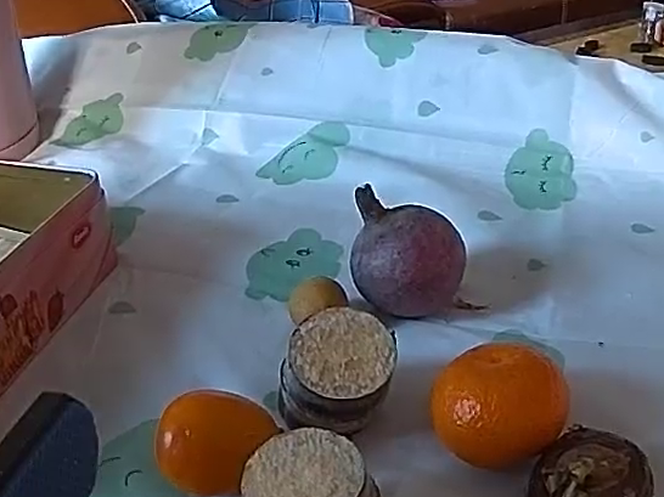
Ignore everything else; how wide is the purple fruit at [410, 257] (inches)? A rough figure will do. Spell it out.
Answer: Two inches.
For this image, determine the depth of the purple fruit at [410, 257]. Use inches. A rough figure will do. Spell it out.
Answer: Twelve inches.
Compute the depth of the dark fruit at [592, 486] in camera coordinates. Use inches. A rough figure will do. Spell it out.
Answer: Eight inches.
